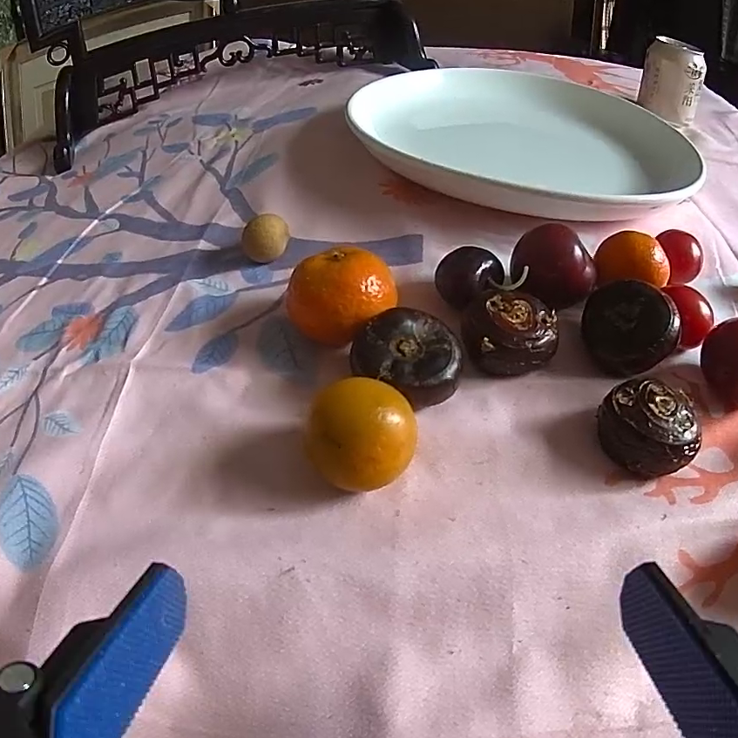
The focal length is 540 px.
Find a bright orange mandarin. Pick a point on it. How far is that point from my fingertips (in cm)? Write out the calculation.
Where the fingertips would meet: at (399, 554), depth: about 13.1 cm
Bright orange mandarin: at (339, 287), depth: about 20.2 cm
Forward = object depth - fingertip depth = 20.2 - 13.1 = 7.1 cm
Right of the fingertips: about -2.3 cm
Down from the fingertips: about -8.4 cm
Distance = sqrt(forward^2 + right^2 + down^2) = sqrt(7.1^2 + (-2.3)^2 + (-8.4)^2) = 11.2 cm
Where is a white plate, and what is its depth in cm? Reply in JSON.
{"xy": [489, 138], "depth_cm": 36.2}
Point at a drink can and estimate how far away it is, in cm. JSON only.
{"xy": [673, 75], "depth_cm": 40.3}
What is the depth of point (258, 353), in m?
0.22
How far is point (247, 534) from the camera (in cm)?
16.6
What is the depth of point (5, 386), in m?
0.21
